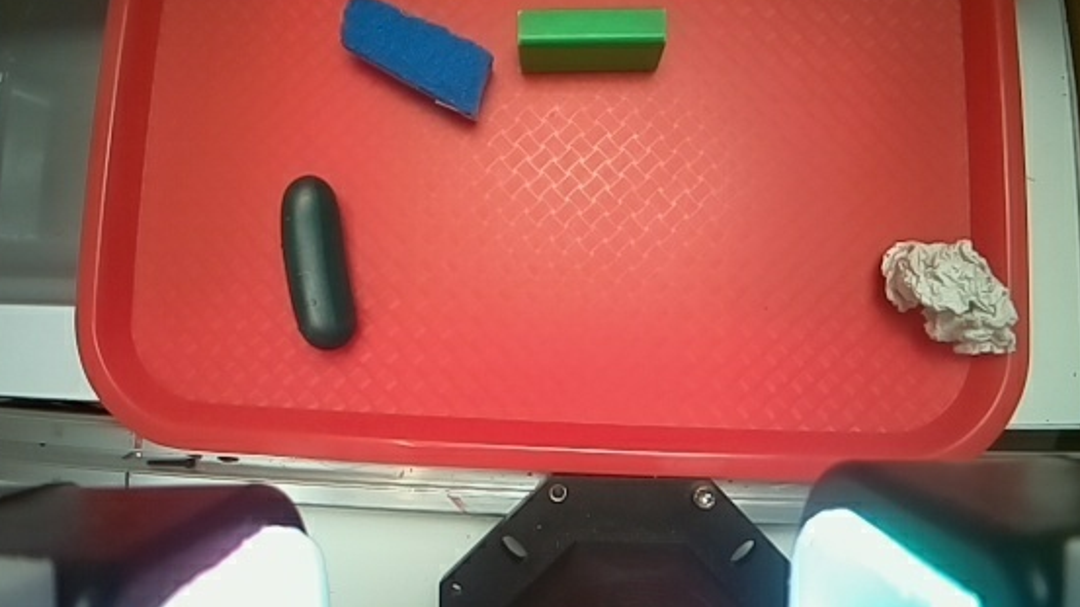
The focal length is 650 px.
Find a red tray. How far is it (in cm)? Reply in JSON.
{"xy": [565, 436], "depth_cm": 27.6}
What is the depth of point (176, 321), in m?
0.292
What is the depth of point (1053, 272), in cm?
28.3
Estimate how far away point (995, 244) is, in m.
0.274
